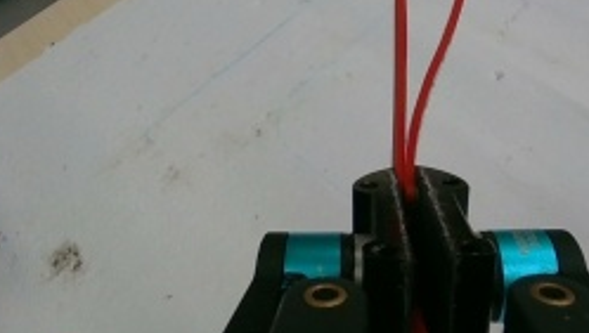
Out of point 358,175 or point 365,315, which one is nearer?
point 365,315

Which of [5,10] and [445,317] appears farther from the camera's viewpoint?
[5,10]

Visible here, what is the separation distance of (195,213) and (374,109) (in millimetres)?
117

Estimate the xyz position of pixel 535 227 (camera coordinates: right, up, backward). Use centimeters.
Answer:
(11.4, -2.9, -23.1)

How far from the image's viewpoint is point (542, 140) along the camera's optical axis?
0.840 feet

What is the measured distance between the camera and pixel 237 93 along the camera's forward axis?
33.2cm

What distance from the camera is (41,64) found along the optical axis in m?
0.40

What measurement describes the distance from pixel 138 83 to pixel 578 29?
0.28 metres

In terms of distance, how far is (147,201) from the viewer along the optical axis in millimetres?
300

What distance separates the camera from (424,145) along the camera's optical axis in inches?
10.77

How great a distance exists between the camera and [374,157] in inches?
10.91

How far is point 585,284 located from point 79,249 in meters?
0.28

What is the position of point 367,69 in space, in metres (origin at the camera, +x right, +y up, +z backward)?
(0.046, 0.059, -0.315)

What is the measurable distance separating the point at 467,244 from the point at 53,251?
0.27 meters

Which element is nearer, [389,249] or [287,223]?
[389,249]

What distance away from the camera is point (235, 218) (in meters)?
0.28

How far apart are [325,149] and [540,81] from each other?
0.416 ft

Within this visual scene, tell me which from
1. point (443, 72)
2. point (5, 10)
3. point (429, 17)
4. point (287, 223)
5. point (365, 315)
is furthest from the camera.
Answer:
point (5, 10)

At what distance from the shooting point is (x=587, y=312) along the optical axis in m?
0.06

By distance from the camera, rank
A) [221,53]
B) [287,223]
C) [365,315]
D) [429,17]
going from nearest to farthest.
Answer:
1. [365,315]
2. [287,223]
3. [429,17]
4. [221,53]

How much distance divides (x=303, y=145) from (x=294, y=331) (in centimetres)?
23.4

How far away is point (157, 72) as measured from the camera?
1.193 ft

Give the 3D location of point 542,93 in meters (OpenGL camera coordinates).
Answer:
(0.137, 0.041, -0.272)
